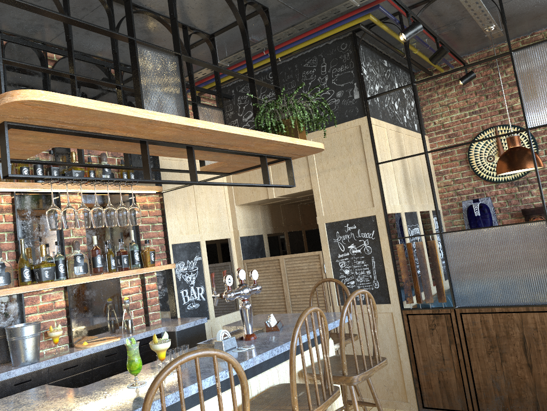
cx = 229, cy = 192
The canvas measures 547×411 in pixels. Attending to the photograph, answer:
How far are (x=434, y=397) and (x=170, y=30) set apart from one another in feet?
11.8

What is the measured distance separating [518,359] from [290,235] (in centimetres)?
286

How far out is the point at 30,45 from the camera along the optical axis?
337cm

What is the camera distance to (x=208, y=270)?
15.5ft

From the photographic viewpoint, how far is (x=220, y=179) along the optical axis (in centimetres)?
513

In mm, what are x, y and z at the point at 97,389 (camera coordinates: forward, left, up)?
(2129, 592, -887)

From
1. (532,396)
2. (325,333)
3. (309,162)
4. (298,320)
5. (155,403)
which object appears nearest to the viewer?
(155,403)

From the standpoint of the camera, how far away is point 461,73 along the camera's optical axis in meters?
5.33

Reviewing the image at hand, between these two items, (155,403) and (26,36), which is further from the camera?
(26,36)

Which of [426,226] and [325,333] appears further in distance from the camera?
[426,226]

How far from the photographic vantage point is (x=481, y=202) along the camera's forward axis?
16.9ft

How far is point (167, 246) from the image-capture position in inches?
170

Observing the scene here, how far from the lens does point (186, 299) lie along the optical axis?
4.42 metres

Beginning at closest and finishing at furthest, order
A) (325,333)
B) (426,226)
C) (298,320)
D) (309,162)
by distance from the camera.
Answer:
(298,320) → (325,333) → (309,162) → (426,226)

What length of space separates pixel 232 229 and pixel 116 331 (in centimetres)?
179

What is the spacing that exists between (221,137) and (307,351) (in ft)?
4.73

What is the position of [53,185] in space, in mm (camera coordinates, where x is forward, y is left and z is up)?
(3440, 1284, 58)

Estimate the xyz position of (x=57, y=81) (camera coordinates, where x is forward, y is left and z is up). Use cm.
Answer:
(377, 138, 90)

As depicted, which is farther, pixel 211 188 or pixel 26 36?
pixel 211 188

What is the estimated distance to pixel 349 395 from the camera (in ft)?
14.0

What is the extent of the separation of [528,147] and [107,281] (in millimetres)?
4384

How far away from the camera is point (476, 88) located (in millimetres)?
5232

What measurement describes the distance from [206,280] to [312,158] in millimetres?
1578
